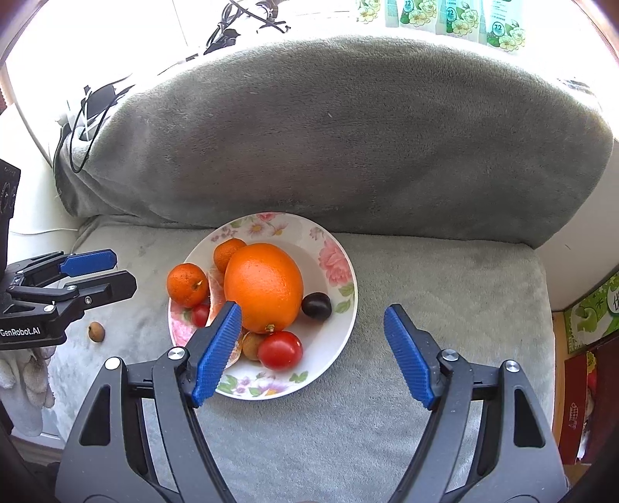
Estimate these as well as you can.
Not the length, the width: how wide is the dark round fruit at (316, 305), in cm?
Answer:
2.5 centimeters
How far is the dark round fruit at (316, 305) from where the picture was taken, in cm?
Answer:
18.0 centimeters
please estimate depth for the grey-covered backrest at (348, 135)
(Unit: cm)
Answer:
15.5 centimeters
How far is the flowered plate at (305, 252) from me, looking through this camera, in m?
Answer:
0.226 meters
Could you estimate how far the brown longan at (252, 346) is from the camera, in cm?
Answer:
17.5 centimeters
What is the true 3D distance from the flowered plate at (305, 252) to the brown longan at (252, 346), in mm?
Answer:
100 millimeters
